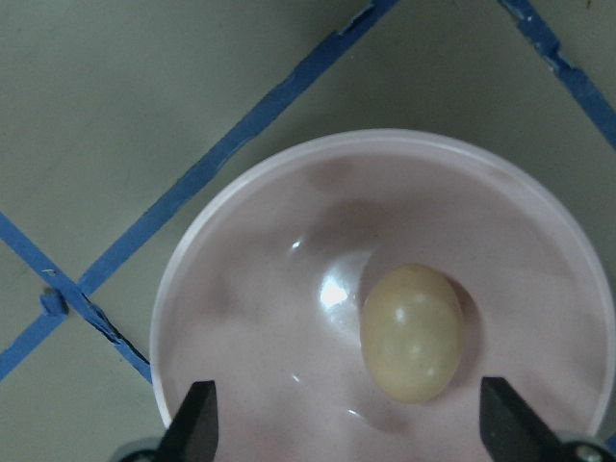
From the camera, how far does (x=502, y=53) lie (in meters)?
0.193

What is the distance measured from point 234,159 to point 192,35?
5.6 cm

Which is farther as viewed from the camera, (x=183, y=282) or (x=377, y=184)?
(x=377, y=184)

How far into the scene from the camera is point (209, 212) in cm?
13.6

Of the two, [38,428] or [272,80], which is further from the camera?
[38,428]

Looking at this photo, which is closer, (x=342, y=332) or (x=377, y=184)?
(x=377, y=184)

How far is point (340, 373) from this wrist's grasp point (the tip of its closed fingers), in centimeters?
4.5

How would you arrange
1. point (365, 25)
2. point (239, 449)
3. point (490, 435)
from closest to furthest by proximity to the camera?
point (490, 435)
point (239, 449)
point (365, 25)

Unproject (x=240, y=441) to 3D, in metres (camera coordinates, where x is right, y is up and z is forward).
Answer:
(-0.027, -0.080, 0.172)

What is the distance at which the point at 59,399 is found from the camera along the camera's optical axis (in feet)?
0.742

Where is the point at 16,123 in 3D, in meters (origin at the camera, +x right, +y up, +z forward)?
(-0.134, 0.050, 0.203)

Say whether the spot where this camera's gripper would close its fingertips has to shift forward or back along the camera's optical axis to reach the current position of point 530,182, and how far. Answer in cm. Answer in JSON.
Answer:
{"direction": "back", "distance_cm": 2.8}

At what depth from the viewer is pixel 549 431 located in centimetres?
11.3

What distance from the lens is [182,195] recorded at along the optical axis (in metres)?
0.207

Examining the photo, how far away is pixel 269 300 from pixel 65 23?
0.151 m

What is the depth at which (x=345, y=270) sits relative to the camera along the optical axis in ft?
0.658

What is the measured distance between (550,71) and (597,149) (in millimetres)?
41

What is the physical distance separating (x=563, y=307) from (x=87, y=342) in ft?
0.691

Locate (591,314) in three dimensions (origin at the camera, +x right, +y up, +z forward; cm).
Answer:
(9.0, -2.6, 14.3)

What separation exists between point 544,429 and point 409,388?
0.075 metres

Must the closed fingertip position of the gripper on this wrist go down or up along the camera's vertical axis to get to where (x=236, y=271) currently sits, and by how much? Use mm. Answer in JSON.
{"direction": "up", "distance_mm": 42}

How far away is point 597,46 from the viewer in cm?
19.1

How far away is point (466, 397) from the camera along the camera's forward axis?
0.189 m

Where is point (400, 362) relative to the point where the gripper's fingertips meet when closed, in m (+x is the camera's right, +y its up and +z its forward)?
(0.024, 0.004, 0.022)

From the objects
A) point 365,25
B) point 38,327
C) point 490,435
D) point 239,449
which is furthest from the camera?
point 38,327

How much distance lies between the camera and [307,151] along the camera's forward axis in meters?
0.133

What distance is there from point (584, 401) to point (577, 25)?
0.500ft
